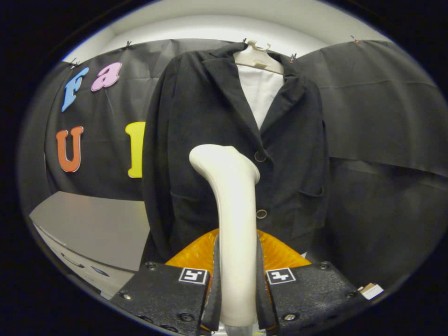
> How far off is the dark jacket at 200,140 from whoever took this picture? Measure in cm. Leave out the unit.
24.1
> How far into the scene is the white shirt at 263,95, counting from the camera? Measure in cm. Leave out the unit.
27.1
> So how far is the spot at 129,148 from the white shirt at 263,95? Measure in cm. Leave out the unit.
67.6
